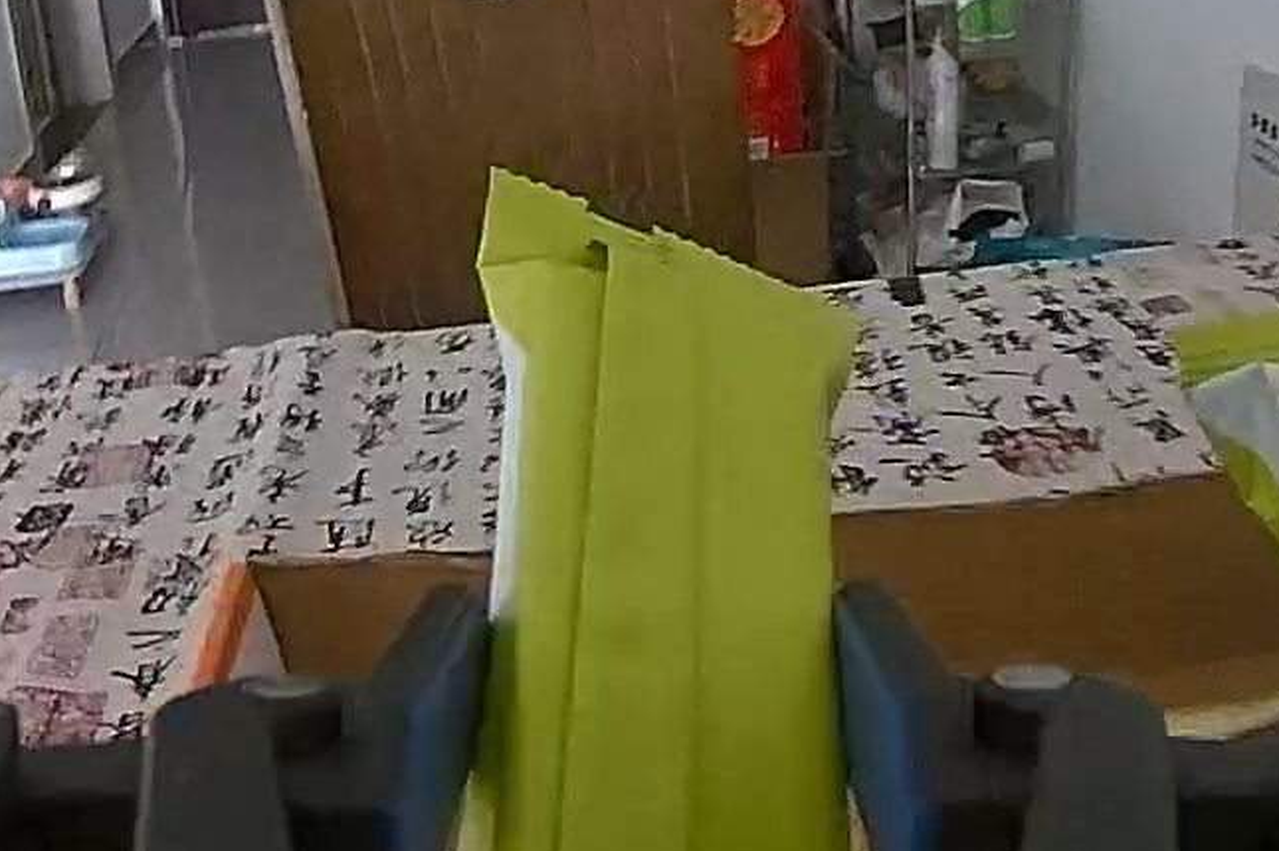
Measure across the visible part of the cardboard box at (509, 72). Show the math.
Physical span ~ 37.1 cm
Edge pixels: (289, 105), (729, 40)
Apparent span = sqrt((729 - 289)**2 + (105 - 40)**2) = 445 px
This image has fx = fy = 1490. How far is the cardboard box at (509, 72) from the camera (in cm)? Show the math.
Depth = focal length * physical span / apparent span = 1490 * 37.1 / 445 = 124.2 cm
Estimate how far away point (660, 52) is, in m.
1.226
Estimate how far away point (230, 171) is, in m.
3.305
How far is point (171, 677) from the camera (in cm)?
44.3
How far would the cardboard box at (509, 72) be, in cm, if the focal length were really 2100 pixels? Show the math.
Depth = focal length * physical span / apparent span = 2100 * 37.1 / 445 = 175.1 cm
